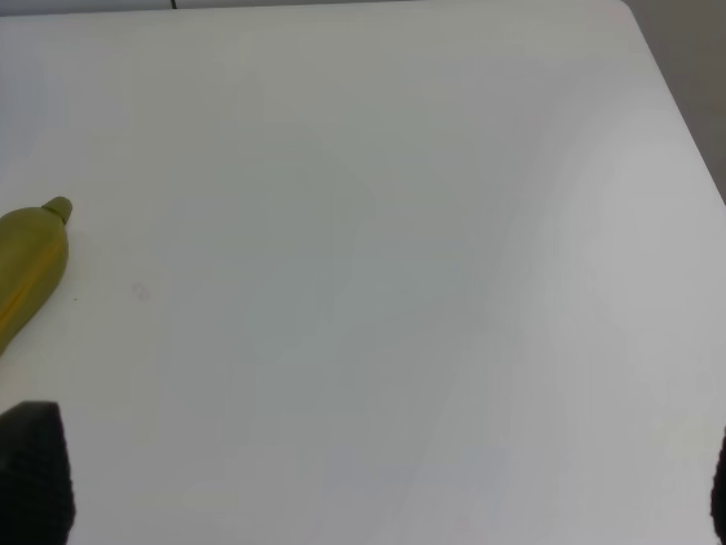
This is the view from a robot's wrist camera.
I need the actual distance from the spot at pixel (x=601, y=535) to the spot at pixel (x=20, y=95), not the on-screen one.
(a) 6.8 inches (b) 11.8 inches (c) 34.9 inches (d) 20.3 inches
(d) 20.3 inches
is the spot at pixel (x=601, y=535) further away than 6.7 inches from cam
(a) No (b) Yes
(b) Yes
Can you tell me which is farther away, the spot at pixel (x=595, y=288) or the spot at pixel (x=268, y=53)?
(a) the spot at pixel (x=595, y=288) (b) the spot at pixel (x=268, y=53)
(b) the spot at pixel (x=268, y=53)
What's the depth to the spot at pixel (x=20, y=95)?
(a) 11.7 inches (b) 24.2 inches (c) 5.6 inches (d) 50.2 inches
(b) 24.2 inches
What depth does the camera see the spot at pixel (x=660, y=502) at?
(a) 15.9 inches (b) 34.3 inches
(a) 15.9 inches
How far is the spot at pixel (x=176, y=216) from me, looking through this camera?
(a) 46.1 inches (b) 9.6 inches (c) 21.0 inches
(c) 21.0 inches
